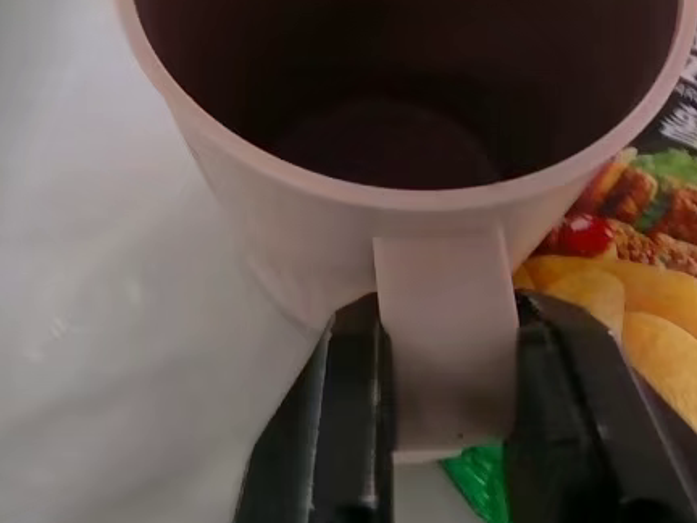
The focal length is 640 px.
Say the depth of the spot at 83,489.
13 centimeters.

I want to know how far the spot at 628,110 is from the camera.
8 centimeters.

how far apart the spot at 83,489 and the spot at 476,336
9 centimeters.

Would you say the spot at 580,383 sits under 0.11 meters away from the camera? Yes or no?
Yes.

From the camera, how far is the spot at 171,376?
14 centimeters.

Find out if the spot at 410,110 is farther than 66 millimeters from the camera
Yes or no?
Yes.

